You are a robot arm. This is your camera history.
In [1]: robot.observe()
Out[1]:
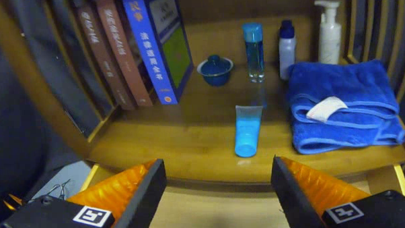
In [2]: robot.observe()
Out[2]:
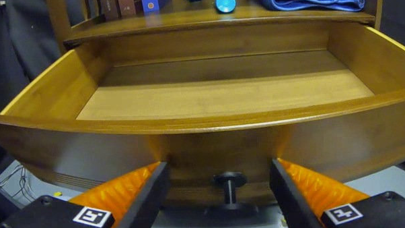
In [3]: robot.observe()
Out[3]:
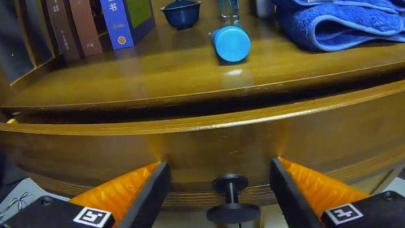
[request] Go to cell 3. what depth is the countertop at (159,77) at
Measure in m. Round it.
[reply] About 0.19 m.
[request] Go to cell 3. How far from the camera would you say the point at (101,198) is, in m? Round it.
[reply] About 0.10 m.
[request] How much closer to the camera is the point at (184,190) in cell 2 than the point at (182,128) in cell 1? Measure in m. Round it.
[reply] 0.22 m.
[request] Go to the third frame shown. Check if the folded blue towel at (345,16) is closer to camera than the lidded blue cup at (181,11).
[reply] Yes.
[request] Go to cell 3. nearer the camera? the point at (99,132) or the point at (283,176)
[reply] The point at (283,176).
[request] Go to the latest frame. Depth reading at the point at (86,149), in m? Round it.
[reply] About 0.14 m.
